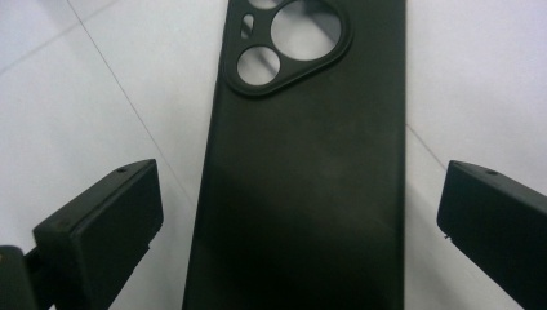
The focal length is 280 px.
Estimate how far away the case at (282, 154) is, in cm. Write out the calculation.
Actual span ~ 7.7 cm
Edges: (205, 154), (403, 155)
Span in pixels = sqrt((403 - 205)**2 + (155 - 154)**2) = 198 px
Depth = focal length * actual span / span in pixels = 280 * 7.7 / 198 = 10.9 cm
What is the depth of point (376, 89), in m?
0.110
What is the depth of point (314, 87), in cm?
11.2
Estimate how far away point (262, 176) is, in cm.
10.8
